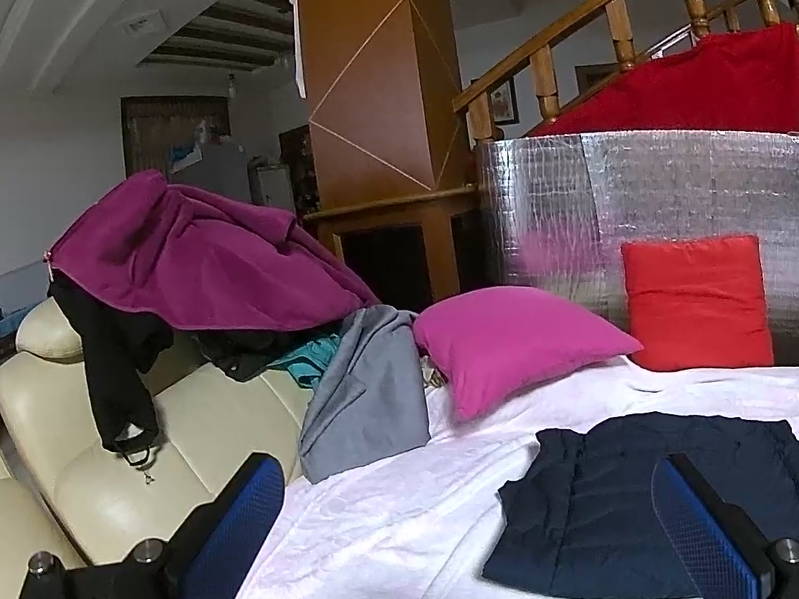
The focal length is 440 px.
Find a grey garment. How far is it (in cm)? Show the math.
Position in the image: (372, 391)
Edges: (311, 399), (424, 383)
Size in pixels = sqrt((424 - 311)^2 + (399 - 383)^2) = 114 px
Real size: about 23.7 cm
Distance = focal length * real size / size in pixels = 440 * 23.7 / 114 = 91.5 cm
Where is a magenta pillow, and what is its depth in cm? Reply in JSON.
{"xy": [507, 341], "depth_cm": 83.7}
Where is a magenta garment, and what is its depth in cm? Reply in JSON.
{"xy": [201, 263], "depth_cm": 67.5}
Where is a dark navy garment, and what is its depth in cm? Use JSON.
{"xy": [611, 506], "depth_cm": 50.3}
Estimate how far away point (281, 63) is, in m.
4.11
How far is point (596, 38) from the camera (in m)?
3.49
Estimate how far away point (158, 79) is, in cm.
310.6
